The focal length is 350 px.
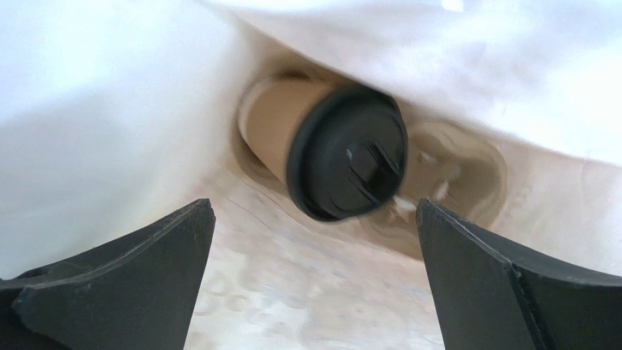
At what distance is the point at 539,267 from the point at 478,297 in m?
0.022

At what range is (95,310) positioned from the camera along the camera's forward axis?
0.237 ft

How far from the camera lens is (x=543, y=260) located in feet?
0.266

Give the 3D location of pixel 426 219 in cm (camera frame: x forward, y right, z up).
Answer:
(13.4, 4.4, -1.7)

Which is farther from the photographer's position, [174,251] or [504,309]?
[174,251]

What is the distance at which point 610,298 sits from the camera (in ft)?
0.165

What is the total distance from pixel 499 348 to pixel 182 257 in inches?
3.71

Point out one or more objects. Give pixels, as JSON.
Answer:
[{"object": "black lid", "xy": [350, 166]}, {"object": "takeout coffee", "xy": [332, 155]}]

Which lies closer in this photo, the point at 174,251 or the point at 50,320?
the point at 50,320

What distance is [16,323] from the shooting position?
0.181 feet

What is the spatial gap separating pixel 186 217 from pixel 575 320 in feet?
0.351

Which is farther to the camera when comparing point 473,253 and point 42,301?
point 473,253

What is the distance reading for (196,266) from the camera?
13.1 centimetres

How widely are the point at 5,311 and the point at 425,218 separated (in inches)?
4.82

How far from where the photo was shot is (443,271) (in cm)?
11.6

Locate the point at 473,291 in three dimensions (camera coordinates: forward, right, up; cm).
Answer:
(9.5, 4.4, -3.2)

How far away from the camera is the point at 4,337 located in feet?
0.184

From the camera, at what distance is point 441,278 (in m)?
0.119
